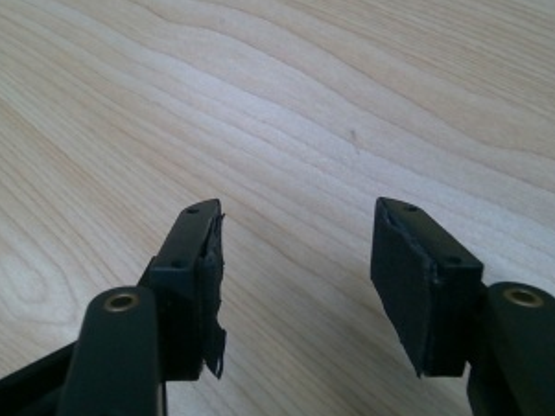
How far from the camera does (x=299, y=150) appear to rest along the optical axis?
0.142 metres

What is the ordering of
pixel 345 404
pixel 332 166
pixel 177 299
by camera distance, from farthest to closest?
pixel 332 166 > pixel 345 404 > pixel 177 299

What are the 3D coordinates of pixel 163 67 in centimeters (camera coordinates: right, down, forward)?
(-4.7, -5.7, 16.0)

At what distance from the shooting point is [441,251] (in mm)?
74

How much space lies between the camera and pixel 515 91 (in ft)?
0.467

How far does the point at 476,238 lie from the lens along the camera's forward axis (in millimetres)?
126

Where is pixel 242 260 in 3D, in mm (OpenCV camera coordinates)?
(-11, 17, 130)

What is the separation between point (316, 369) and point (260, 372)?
0.016 m

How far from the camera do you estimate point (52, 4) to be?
179mm

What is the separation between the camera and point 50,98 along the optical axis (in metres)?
0.159

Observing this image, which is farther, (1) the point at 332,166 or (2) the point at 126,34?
(2) the point at 126,34

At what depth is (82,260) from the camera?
0.134m

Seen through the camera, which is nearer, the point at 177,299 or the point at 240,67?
the point at 177,299

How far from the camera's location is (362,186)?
0.135m

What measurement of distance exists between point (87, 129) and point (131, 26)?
52 mm

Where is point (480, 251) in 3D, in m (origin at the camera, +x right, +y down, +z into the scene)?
(0.062, 0.013, 0.124)

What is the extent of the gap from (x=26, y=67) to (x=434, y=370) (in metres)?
0.188

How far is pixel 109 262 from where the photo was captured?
13.3cm

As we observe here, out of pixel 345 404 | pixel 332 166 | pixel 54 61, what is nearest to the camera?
pixel 345 404

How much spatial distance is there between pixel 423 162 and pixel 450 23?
62 millimetres

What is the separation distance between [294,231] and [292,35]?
82 mm

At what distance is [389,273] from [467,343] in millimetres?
21

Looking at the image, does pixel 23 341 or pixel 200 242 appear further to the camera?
pixel 23 341
